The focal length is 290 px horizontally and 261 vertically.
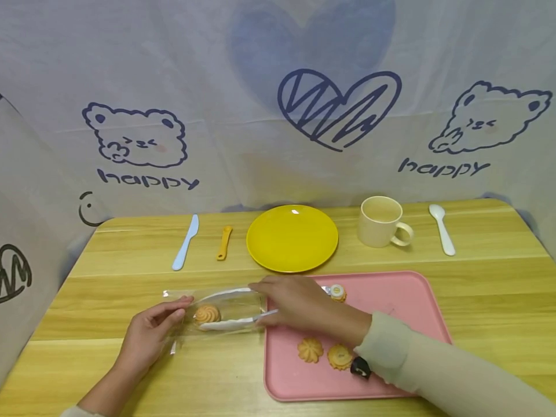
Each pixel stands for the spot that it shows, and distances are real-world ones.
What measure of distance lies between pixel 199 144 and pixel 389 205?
1.283 ft

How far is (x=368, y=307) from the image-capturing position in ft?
1.72

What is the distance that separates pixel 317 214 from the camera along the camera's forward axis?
0.63 m

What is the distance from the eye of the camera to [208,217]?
2.476 ft

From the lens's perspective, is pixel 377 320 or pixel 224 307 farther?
pixel 224 307

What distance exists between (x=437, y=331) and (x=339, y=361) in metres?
0.17

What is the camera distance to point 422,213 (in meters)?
0.67

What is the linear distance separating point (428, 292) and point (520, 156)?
0.34 m

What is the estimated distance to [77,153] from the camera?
59.1 cm

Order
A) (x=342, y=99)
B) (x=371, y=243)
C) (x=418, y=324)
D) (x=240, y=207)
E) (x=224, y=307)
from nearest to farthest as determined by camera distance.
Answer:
(x=342, y=99) < (x=418, y=324) < (x=224, y=307) < (x=371, y=243) < (x=240, y=207)

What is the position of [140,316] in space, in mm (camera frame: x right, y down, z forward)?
(-225, 197, 488)

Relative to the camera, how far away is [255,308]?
0.55 m

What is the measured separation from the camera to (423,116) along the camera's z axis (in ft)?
1.52

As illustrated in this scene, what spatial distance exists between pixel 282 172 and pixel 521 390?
1.662ft

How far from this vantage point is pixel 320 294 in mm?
435

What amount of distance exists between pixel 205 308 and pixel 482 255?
1.852ft

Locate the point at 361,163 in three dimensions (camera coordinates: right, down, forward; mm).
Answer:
(166, -100, 571)

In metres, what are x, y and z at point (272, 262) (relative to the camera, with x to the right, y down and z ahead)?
(-0.010, 0.124, 0.602)

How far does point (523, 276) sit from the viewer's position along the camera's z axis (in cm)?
54.0

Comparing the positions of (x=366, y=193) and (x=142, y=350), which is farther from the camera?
(x=366, y=193)

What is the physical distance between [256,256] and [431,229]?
39.5cm

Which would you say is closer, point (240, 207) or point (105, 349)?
point (105, 349)

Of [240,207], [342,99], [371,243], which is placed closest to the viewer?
[342,99]
